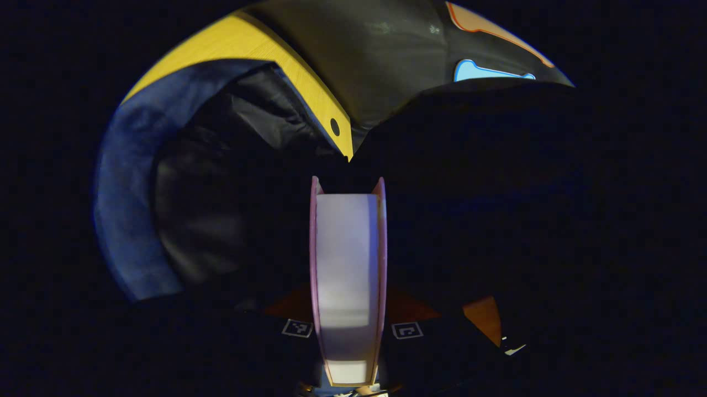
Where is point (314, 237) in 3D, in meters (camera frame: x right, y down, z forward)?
(-0.018, 0.018, 0.076)

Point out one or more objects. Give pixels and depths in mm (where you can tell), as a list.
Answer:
- blue schoolbag (124, 181)
- book (347, 259): 74 mm

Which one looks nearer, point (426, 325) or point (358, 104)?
point (426, 325)

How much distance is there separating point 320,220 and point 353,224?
1.5cm

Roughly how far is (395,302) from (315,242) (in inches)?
2.40

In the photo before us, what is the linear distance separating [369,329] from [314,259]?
49 millimetres

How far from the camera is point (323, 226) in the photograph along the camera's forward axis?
7.8 centimetres

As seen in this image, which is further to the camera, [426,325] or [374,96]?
[374,96]

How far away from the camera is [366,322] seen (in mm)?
64

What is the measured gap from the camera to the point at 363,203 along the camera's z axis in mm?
82

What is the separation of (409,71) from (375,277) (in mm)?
447

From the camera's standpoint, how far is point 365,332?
0.063m

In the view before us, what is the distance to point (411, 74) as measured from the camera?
0.292 m

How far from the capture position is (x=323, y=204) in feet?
0.267

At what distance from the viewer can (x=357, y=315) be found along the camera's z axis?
6.5cm

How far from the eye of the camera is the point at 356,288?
6.9 centimetres

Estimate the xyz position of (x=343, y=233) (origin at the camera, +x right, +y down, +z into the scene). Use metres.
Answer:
(-0.004, 0.016, 0.077)
